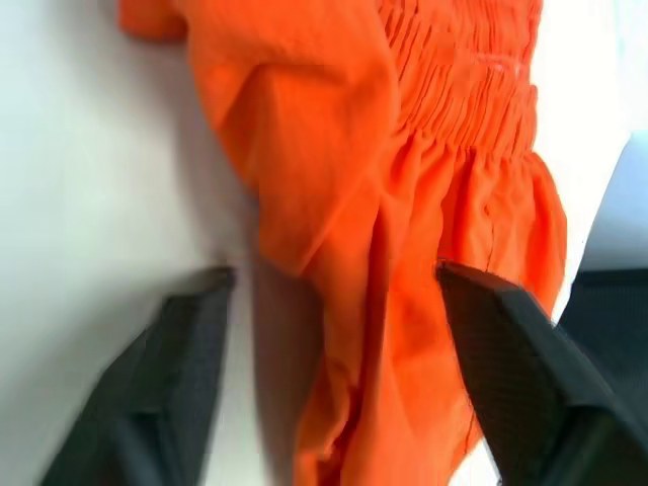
<question>Estimate the true distance between the point at 200,252 and the point at 407,355.
a) 6.9 centimeters
b) 13.9 centimeters</question>
<answer>a</answer>
<question>Looking at this photo, what's the depth of the point at 58,358?
a) 1.0 centimeters
b) 7.7 centimeters
c) 1.9 centimeters
d) 3.9 centimeters</question>
<answer>b</answer>
<question>Work out how far the point at 107,282 is from the point at 383,84.
a) 7.2 centimeters
b) 2.5 centimeters
c) 5.1 centimeters
d) 3.6 centimeters</question>
<answer>a</answer>
<question>The point at 407,355 or the point at 200,252, farther from camera?
a) the point at 200,252
b) the point at 407,355</question>
<answer>b</answer>
<question>Guess how far the point at 188,307 is from the lens.
a) 3.3 centimeters
b) 4.9 centimeters
c) 7.3 centimeters</question>
<answer>c</answer>
<question>Work out how far the point at 216,369 is from the camera's viewpoint.
a) 4.1 centimeters
b) 8.1 centimeters</question>
<answer>b</answer>
